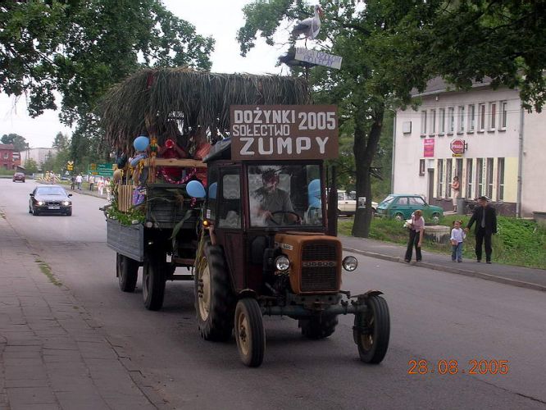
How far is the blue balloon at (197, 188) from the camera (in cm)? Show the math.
Endpoints: (185, 189), (205, 189)
Real size ≈ 27.0 cm
Apparent size = 205 - 185 = 20 px
Focal length ≈ 800 px
Depth = focal length × real size / apparent size = 800 × 27.0 / 20 = 1080.0 cm
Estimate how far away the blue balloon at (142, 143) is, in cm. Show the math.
Endpoints: (133, 143), (149, 143)
Real size ≈ 25.9 cm
Apparent size = 149 - 133 = 16 px
Depth = focal length × real size / apparent size = 800 × 25.9 / 16 = 1295.0 cm
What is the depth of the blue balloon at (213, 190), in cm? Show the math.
Endpoints: (214, 182), (212, 199)
Real size ≈ 22.6 cm
Apparent size = √((214 - 212)² + (199 - 182)²) = 17 px
Depth = focal length × real size / apparent size = 800 × 22.6 / 17 = 1063.5 cm
